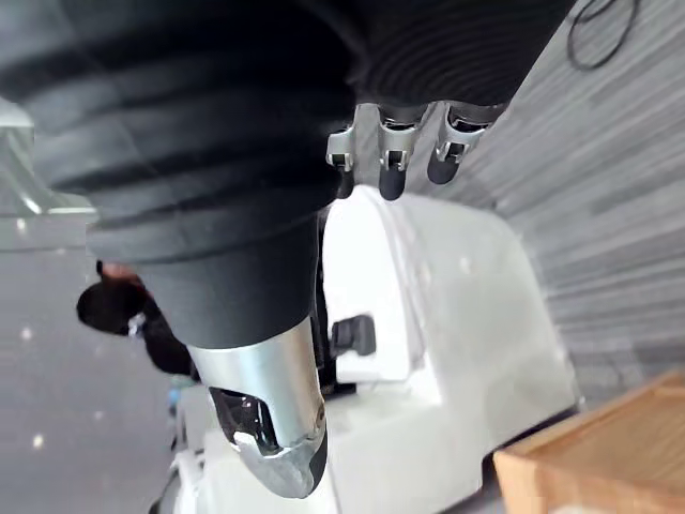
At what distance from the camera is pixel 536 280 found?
2.513ft

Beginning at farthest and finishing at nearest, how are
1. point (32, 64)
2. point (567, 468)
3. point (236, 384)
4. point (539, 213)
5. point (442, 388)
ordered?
point (539, 213) → point (442, 388) → point (567, 468) → point (236, 384) → point (32, 64)

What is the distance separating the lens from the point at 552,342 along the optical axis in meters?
0.721

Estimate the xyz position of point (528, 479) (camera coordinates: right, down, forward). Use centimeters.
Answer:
(19.5, 21.1, 32.4)

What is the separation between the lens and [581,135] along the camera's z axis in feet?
2.121

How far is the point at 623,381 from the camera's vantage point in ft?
2.072

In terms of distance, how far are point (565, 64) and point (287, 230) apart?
868mm

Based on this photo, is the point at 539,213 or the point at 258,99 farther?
the point at 539,213

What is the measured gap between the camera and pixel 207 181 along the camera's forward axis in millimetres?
46

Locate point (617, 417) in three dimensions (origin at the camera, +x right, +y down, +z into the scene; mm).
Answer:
(368, 193, 418)

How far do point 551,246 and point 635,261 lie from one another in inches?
6.13

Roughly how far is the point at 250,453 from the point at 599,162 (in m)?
0.802

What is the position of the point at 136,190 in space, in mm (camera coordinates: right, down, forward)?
(-28, -11, 47)

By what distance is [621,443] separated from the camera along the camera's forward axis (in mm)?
340

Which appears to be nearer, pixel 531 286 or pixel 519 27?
pixel 519 27

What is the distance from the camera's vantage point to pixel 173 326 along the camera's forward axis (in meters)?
0.064

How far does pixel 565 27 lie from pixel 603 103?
18.3 cm

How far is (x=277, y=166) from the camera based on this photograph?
5.1cm

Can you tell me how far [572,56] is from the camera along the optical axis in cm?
64.4

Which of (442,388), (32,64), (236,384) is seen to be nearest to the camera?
(32,64)

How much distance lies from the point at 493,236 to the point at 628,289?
26.1 cm

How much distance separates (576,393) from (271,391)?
0.874 meters

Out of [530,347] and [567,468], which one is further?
[530,347]
